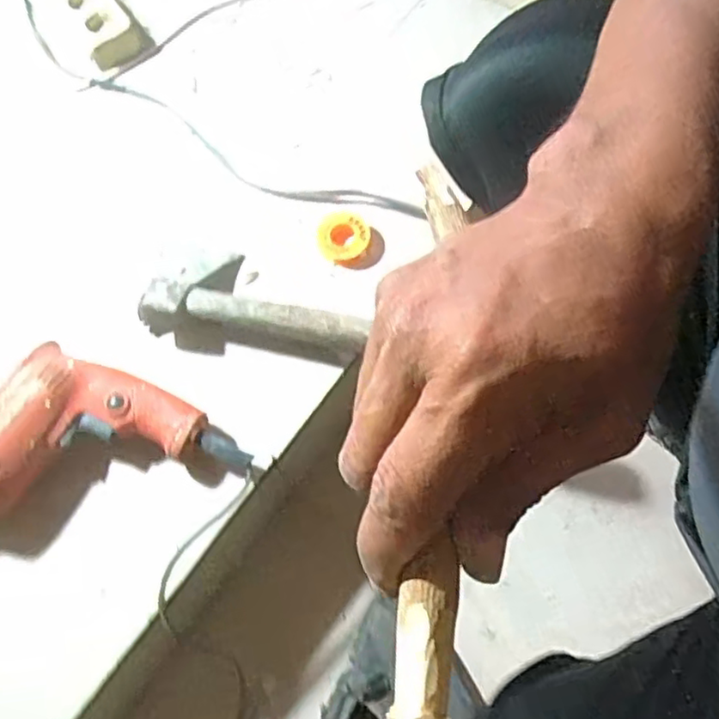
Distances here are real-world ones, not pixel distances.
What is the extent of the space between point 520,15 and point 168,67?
460mm

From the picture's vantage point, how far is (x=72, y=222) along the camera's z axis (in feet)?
2.39

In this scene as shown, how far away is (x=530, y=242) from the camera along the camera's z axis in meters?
0.20

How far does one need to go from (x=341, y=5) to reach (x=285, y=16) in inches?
2.58

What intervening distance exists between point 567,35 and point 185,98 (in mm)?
458

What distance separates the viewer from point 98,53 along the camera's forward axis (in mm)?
691

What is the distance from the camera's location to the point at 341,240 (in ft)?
2.09

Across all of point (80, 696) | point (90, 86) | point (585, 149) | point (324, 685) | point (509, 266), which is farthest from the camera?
point (90, 86)

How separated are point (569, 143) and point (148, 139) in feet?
1.94

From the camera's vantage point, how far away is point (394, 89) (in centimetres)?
78.2

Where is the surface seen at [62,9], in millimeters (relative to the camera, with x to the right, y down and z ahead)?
(-328, -386, 711)

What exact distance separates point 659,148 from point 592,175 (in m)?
0.02

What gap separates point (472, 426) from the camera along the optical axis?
0.585ft

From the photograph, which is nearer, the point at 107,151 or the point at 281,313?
the point at 281,313

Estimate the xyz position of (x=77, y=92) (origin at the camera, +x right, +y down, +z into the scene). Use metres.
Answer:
(-0.310, -0.294, 0.710)

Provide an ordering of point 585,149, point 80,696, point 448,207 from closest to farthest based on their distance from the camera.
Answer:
1. point 585,149
2. point 448,207
3. point 80,696

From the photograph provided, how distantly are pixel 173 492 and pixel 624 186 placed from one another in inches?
18.11

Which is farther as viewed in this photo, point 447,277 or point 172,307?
point 172,307

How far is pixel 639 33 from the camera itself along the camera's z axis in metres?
0.27

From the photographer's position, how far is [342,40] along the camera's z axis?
2.434 ft

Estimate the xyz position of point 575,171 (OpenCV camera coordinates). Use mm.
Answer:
(73, -64, 226)

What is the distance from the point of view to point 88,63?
0.71 m

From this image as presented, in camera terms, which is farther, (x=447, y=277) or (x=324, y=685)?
(x=324, y=685)
